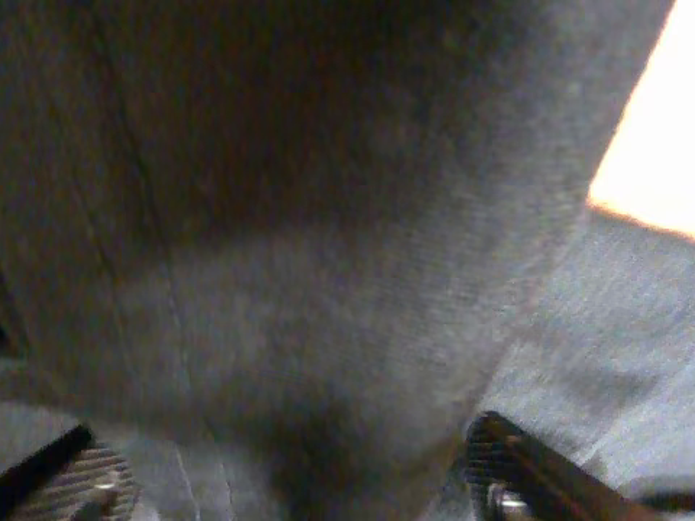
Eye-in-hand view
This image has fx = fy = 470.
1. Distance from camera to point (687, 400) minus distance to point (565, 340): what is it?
35 millimeters.
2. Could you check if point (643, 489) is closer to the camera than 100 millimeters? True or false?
False.
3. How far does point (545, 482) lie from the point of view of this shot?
69 millimeters.
